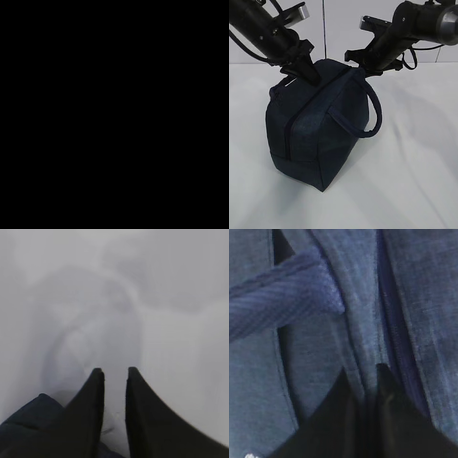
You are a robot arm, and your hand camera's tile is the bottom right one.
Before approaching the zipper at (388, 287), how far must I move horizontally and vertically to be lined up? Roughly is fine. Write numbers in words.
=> right: eight millimetres / up: forty millimetres
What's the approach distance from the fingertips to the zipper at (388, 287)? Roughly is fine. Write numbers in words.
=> ten millimetres
